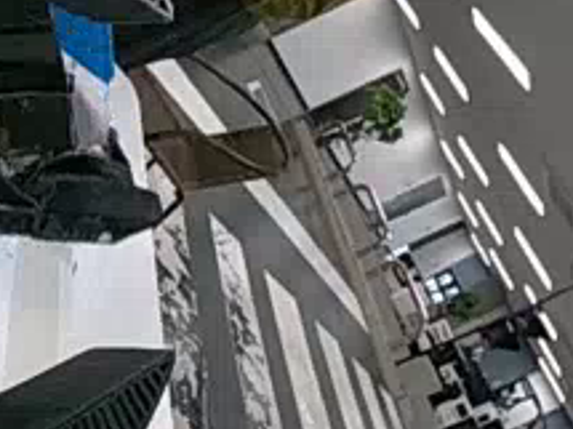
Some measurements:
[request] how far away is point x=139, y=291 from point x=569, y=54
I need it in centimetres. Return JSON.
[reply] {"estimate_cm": 428.7}
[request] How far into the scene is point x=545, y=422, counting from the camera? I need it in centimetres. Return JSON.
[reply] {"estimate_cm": 935.9}
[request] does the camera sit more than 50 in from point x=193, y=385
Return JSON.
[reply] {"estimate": true}
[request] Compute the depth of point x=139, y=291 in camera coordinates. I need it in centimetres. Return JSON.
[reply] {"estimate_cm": 65.7}
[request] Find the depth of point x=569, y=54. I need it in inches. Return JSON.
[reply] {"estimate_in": 159.3}
